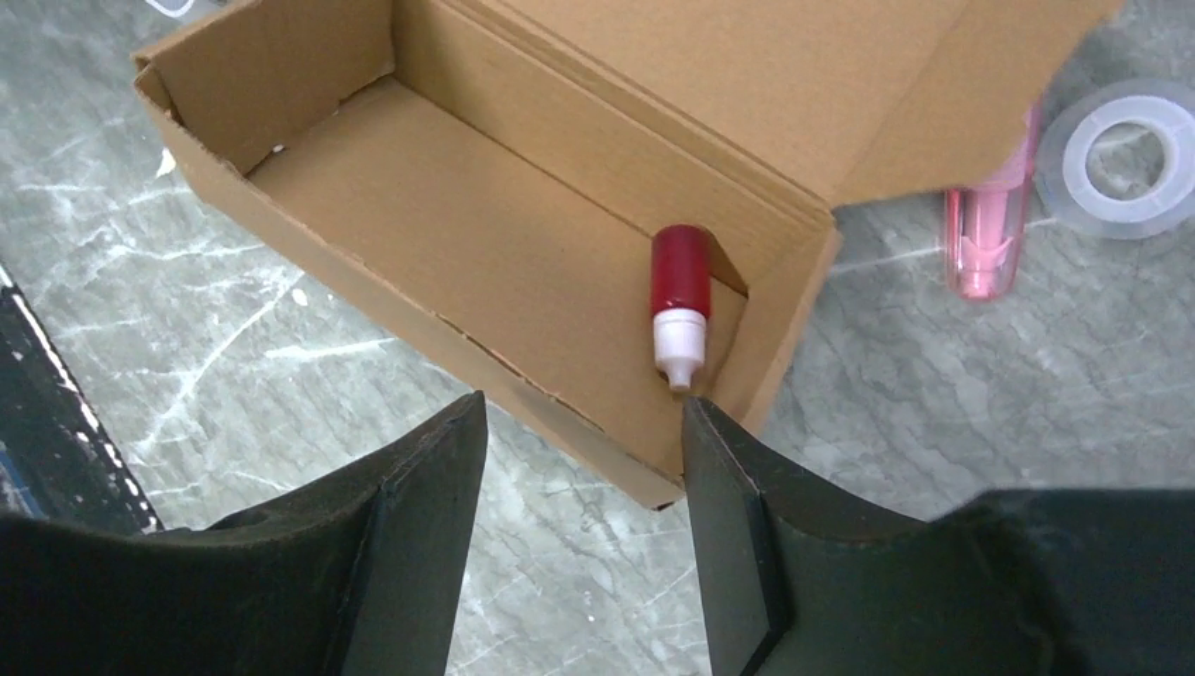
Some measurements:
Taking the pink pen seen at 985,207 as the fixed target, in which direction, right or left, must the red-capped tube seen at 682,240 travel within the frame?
Right.
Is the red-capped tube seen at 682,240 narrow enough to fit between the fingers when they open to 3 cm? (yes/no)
Yes.
